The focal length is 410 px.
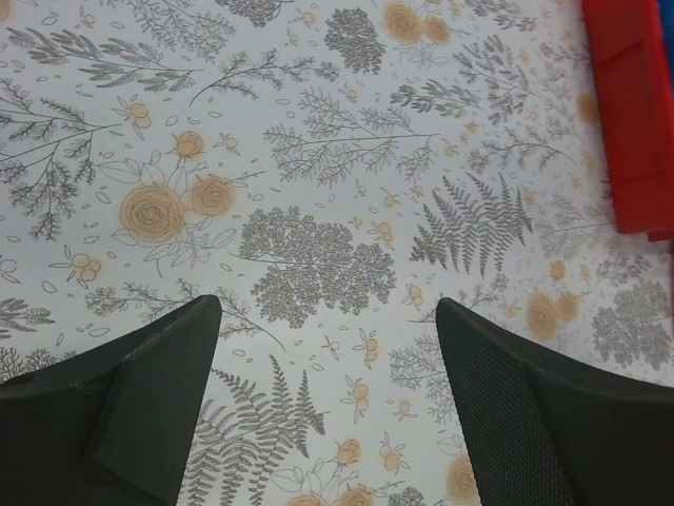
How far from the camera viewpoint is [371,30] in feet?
1.206

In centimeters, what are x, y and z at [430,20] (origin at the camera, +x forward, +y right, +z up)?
(39.9, 9.9, 23.0)

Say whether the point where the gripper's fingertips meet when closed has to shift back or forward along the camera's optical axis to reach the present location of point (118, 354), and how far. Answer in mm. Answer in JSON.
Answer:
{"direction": "back", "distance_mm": 60}

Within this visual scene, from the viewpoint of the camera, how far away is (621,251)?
47.5 cm

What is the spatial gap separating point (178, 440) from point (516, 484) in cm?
8.5

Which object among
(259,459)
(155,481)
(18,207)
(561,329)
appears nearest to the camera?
(155,481)

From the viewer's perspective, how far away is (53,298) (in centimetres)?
24.3

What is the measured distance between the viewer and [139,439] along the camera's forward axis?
3.51 inches

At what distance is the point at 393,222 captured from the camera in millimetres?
349

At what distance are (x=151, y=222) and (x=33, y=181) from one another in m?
0.070

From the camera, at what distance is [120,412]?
8.1cm

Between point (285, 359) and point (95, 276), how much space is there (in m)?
0.136

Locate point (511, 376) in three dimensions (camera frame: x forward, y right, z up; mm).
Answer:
(87, 39, -25)

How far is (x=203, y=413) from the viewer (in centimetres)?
26.9

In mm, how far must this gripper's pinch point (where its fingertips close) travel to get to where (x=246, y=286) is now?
153

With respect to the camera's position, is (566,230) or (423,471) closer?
(423,471)

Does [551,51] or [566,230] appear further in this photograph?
[551,51]

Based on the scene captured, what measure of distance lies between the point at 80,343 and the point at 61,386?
0.683ft

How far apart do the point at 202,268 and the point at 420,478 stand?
0.237 m

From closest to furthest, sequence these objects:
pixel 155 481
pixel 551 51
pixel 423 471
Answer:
pixel 155 481 < pixel 423 471 < pixel 551 51

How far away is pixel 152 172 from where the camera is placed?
27.5 cm

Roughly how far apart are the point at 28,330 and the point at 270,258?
0.152m

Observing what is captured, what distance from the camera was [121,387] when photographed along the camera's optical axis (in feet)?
0.267

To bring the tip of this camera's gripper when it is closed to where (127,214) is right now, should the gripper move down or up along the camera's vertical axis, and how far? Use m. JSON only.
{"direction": "up", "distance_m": 0.045}

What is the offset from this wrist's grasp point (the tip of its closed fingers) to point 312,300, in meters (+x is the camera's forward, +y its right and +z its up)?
(0.161, -0.011, -0.015)

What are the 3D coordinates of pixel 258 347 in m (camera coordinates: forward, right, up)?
(0.289, -0.049, -0.063)

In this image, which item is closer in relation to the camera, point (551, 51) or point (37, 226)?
point (37, 226)
